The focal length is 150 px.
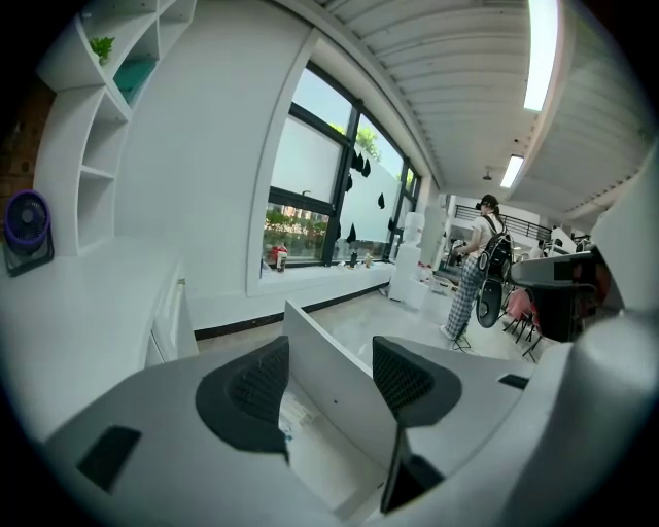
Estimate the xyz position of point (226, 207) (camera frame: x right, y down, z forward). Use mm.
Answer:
(-601, -304, 756)

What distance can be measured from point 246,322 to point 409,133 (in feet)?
10.288

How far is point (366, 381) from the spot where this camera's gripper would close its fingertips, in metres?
0.132

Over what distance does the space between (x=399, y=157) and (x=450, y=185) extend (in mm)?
2329

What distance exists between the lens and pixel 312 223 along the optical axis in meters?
1.631

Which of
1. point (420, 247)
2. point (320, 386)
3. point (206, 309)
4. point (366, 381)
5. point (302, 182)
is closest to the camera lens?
point (366, 381)

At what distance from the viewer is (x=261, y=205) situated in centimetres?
90.1

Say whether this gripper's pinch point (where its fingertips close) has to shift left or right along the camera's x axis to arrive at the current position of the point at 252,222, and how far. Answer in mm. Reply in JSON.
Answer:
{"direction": "left", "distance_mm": 505}

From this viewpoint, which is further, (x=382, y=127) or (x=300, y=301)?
(x=382, y=127)

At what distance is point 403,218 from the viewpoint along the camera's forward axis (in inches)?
121.10

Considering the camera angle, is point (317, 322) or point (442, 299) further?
point (442, 299)

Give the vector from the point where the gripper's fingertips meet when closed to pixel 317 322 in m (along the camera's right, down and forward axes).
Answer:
(-0.144, 0.526, 1.284)

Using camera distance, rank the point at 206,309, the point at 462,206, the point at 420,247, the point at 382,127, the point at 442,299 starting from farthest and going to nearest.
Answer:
the point at 462,206 > the point at 420,247 > the point at 442,299 > the point at 382,127 > the point at 206,309

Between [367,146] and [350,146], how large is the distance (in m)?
0.447

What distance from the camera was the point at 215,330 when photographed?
2.913 ft

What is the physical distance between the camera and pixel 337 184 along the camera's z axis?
1623 mm

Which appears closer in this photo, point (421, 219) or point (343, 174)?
point (343, 174)

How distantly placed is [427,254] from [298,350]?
3709 mm

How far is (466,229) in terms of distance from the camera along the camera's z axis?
5894 millimetres

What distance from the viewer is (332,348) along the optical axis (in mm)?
221

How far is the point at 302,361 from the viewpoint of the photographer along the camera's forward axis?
27.7 centimetres

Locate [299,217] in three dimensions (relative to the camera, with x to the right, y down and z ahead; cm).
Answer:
(-32.8, -43.2, 149.6)

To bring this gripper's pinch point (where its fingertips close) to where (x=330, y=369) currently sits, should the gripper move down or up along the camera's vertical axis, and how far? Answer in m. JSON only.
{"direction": "down", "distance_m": 0.122}

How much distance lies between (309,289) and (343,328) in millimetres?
485

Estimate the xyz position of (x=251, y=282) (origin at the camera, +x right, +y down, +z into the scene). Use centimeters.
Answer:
(-56.1, 15.1, 101.0)

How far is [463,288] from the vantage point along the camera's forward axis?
4.394 ft

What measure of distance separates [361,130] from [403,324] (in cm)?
243.3
